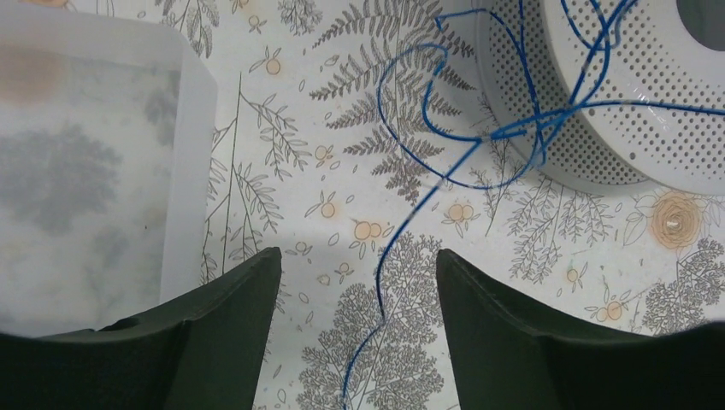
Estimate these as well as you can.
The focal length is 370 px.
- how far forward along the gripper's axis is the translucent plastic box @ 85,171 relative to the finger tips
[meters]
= 0.060
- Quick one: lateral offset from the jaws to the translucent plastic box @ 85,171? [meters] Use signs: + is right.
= -0.148
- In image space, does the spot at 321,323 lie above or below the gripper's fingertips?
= below
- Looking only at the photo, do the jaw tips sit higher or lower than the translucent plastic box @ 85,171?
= lower
